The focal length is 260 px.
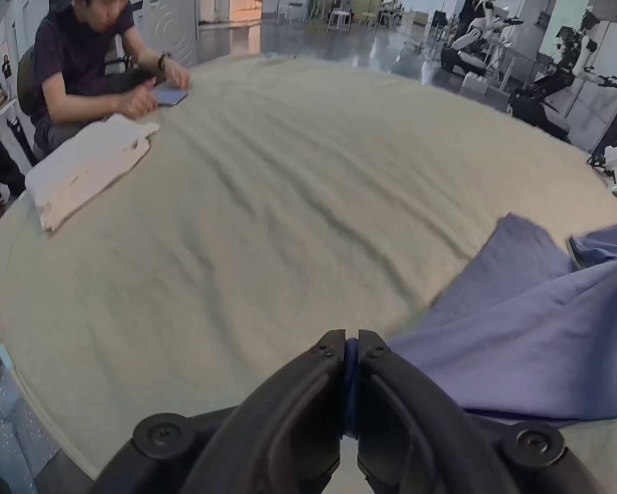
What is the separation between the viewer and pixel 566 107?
1.796m

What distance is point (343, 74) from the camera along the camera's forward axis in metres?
0.697

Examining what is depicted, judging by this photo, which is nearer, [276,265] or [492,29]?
[276,265]

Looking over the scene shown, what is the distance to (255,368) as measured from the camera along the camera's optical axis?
0.217 metres

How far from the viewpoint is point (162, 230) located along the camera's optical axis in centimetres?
30.3

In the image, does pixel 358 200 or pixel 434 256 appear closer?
pixel 434 256

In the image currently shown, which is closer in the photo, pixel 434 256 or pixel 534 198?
pixel 434 256

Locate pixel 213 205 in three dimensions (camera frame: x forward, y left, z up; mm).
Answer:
(329, 128, 52)

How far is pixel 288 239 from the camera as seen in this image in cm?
30.1

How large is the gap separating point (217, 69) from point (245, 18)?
6.408 m

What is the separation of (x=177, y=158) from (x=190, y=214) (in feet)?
0.462

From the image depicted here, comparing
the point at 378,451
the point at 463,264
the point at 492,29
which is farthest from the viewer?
the point at 492,29

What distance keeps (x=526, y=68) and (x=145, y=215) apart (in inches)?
189.43

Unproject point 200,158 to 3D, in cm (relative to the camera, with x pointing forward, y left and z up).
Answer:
(38.9, 18.2, 13.9)

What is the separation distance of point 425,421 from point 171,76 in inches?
33.26

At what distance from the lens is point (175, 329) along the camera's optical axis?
23.3 centimetres

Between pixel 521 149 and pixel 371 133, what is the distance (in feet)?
1.516

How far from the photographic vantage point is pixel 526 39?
95.43 inches

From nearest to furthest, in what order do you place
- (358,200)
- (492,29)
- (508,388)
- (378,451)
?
(378,451), (508,388), (358,200), (492,29)

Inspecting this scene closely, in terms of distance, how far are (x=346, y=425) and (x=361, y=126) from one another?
1.652ft

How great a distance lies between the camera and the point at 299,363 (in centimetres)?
8.6

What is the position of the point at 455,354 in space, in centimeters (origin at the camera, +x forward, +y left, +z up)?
(20.6, -13.4, -10.7)

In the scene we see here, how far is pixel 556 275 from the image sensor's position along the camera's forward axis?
10.53 inches
